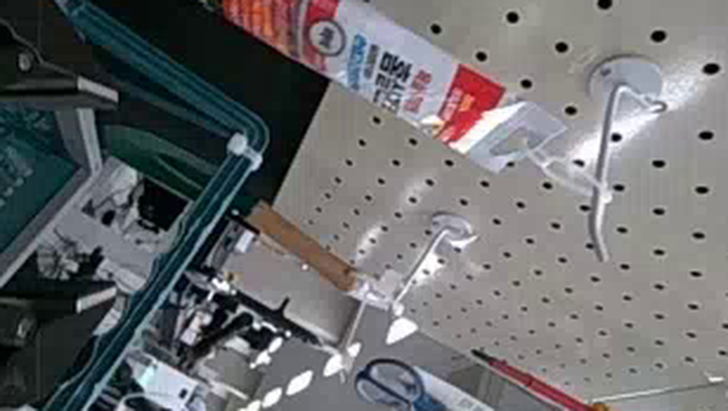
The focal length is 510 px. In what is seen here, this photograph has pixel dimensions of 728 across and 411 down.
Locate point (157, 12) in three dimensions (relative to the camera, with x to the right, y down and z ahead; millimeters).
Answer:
(-189, -177, 450)

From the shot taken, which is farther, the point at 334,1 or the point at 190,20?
the point at 190,20

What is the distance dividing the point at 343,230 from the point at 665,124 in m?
0.279

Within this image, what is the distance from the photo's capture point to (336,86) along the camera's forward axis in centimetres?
34.3

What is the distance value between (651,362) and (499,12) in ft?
1.157

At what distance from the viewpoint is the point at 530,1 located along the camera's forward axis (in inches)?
9.71

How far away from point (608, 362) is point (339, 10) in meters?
0.432

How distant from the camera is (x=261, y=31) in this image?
8.08 inches

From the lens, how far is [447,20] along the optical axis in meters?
0.271

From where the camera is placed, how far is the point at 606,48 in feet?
0.827

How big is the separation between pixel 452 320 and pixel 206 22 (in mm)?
375

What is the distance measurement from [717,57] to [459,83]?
0.131 meters

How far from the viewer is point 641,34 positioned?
0.791 feet

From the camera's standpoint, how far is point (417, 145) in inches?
13.97

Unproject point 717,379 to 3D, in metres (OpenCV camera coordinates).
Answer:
(0.286, 0.141, 0.437)

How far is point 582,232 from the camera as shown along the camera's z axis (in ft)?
1.182

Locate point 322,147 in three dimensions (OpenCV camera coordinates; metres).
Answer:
(-0.033, -0.046, 0.399)

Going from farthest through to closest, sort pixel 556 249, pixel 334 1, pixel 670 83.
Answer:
pixel 556 249 > pixel 670 83 > pixel 334 1

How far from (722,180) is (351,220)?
271mm

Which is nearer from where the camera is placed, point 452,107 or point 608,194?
point 452,107

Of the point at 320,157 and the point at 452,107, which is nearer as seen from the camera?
the point at 452,107

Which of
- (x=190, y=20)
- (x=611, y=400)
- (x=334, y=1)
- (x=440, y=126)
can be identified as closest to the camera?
(x=334, y=1)

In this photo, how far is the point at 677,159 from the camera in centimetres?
28.7
